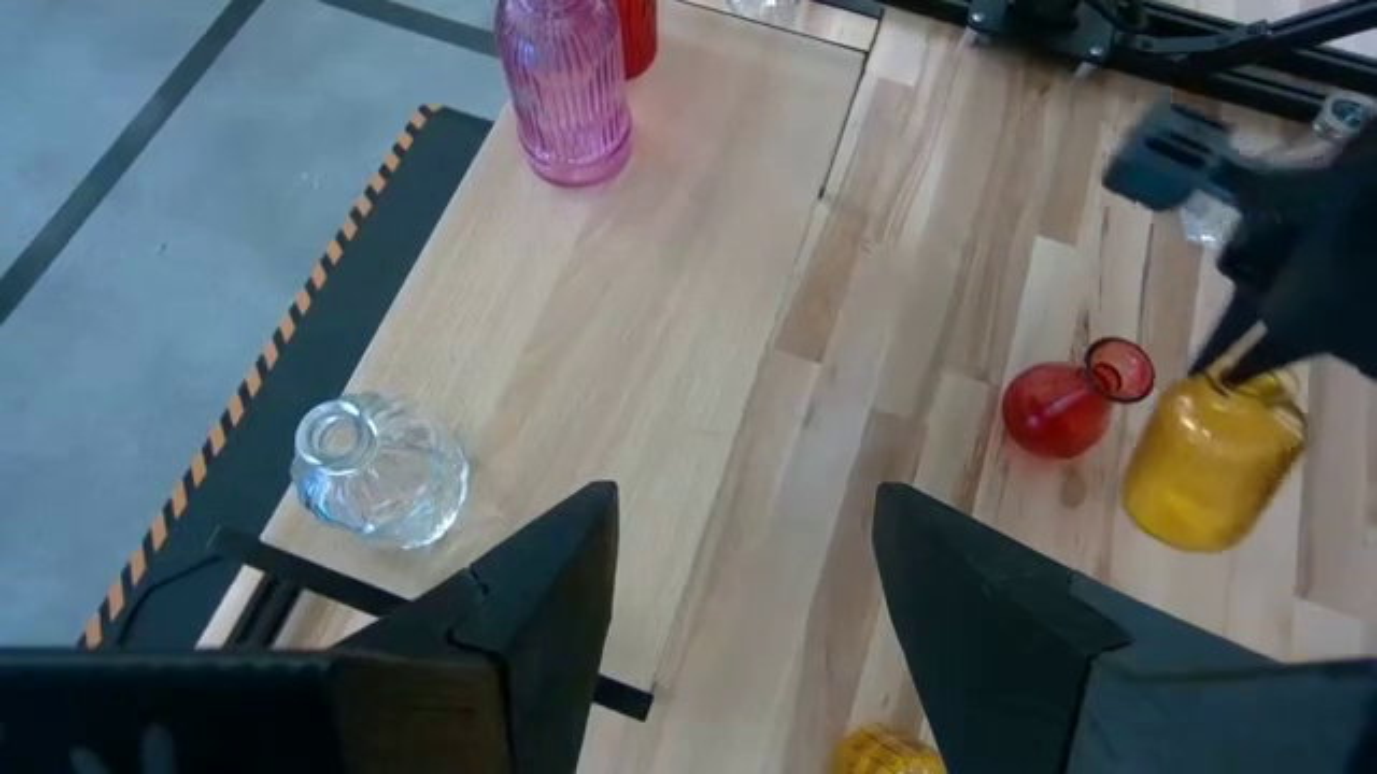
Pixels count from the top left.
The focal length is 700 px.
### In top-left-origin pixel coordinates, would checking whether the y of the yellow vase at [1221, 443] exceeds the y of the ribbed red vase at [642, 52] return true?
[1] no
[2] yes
2

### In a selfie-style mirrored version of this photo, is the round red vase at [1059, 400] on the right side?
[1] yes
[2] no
2

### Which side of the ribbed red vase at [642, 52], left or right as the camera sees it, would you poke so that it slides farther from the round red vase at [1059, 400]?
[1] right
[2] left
1

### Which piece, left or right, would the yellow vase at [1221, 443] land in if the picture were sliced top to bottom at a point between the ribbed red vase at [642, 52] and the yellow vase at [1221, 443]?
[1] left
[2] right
2

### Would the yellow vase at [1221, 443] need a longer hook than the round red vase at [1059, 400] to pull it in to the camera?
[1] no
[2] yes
1

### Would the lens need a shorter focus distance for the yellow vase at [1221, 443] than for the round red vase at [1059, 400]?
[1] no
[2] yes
2

